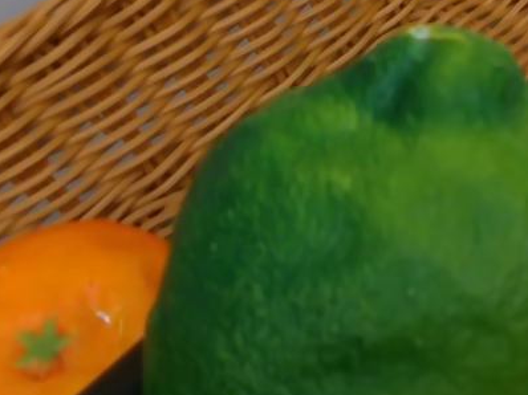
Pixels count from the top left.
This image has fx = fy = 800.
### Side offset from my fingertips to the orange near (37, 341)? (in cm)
Left by 6.3 centimeters.

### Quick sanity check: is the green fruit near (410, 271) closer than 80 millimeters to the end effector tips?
Yes.

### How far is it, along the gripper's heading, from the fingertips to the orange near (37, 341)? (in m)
0.015 meters.

